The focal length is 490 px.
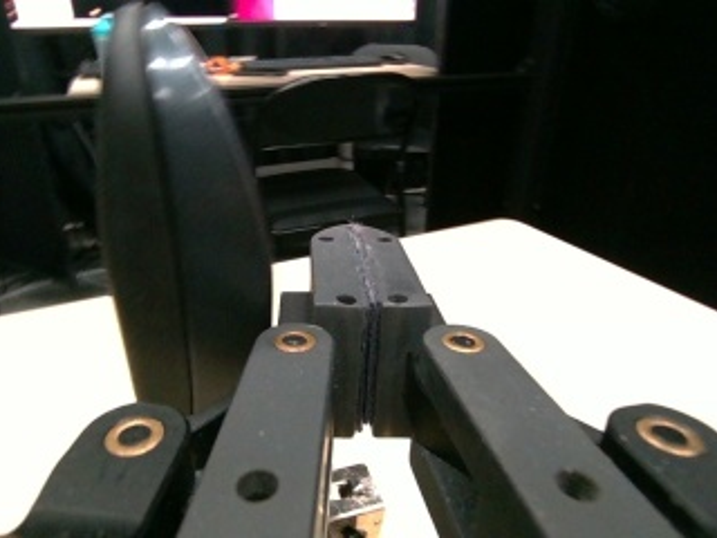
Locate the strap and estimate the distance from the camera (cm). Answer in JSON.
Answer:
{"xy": [169, 225], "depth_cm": 8.2}

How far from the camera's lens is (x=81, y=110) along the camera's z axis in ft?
3.078

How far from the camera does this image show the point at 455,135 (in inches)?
54.32

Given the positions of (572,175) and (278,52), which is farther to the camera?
(278,52)

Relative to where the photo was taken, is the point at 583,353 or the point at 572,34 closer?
the point at 583,353

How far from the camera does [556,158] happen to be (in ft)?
4.497

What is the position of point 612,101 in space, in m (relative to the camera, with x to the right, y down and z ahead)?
(0.599, -0.396, 1.200)

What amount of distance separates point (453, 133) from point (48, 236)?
4.028 ft

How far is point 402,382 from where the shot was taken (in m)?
0.089

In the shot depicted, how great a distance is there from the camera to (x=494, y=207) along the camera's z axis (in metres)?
1.531

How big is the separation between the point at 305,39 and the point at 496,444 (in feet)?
7.055

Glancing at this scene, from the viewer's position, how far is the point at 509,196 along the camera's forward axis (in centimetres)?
147.5

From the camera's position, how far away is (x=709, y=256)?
3.510 feet

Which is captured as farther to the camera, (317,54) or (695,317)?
(317,54)

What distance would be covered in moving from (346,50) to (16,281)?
159.0cm

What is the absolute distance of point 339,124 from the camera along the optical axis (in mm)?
1213

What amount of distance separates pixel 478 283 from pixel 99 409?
1.248 ft

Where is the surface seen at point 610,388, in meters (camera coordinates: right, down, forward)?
(0.193, 0.092, 0.390)
